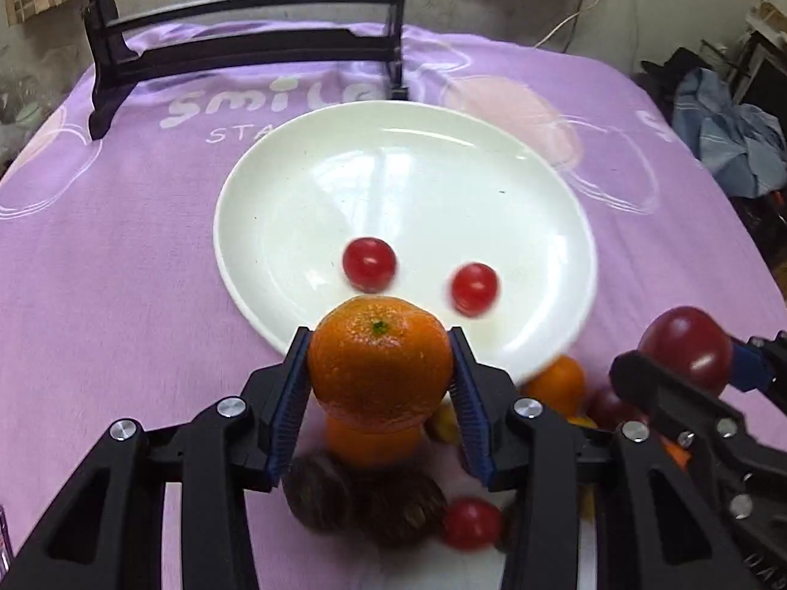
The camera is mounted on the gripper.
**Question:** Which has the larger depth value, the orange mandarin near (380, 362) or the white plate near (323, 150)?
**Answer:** The white plate

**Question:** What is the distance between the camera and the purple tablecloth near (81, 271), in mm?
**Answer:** 211 mm

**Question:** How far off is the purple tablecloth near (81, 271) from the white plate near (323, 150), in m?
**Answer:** 0.216 m

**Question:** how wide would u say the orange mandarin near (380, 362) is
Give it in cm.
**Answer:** 4.1 cm

